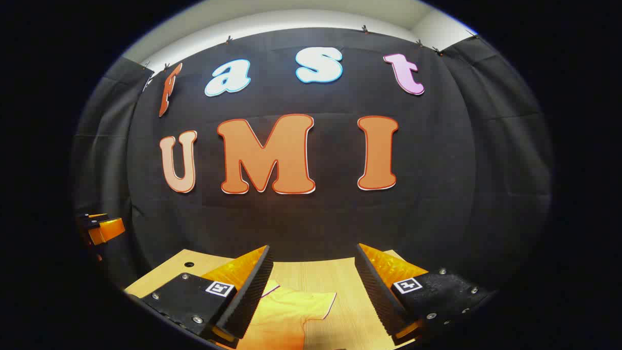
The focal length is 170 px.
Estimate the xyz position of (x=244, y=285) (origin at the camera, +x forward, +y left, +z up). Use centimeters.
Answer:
(7.1, 4.0, -7.6)

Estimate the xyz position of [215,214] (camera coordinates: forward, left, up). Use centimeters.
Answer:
(62.6, 42.8, -20.1)

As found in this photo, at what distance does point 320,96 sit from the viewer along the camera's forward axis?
59.6 cm

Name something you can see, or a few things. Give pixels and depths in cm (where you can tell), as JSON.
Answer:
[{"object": "table", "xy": [338, 284], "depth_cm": 47.2}, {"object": "shirt", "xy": [287, 315]}]

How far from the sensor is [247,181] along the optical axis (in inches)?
24.29

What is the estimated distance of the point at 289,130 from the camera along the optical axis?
60.2 cm

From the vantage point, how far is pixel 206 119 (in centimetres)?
60.7

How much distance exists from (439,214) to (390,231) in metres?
0.314

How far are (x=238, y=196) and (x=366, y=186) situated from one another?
52.1 centimetres

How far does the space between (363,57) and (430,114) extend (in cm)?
45.1

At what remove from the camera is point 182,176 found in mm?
632

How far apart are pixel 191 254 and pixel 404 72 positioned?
1.572 metres

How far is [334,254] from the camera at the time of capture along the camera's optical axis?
0.653 metres

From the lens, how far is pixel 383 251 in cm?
65.4

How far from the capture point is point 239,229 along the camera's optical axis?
0.631 metres
